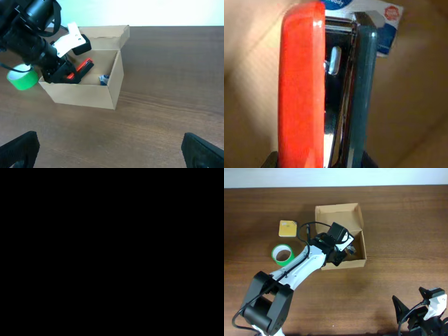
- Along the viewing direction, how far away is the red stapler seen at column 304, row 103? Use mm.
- Roughly 60 millimeters from the viewpoint.
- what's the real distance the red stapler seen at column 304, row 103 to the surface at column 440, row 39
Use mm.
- It comes to 127 millimeters.
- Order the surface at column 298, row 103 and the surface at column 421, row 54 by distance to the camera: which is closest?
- The surface at column 298, row 103 is closer to the camera.
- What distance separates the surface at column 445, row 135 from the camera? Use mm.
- Maybe 155 millimeters.
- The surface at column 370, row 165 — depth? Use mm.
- Maybe 79 millimeters.
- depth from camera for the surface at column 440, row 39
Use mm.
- Somewhere near 153 millimeters.
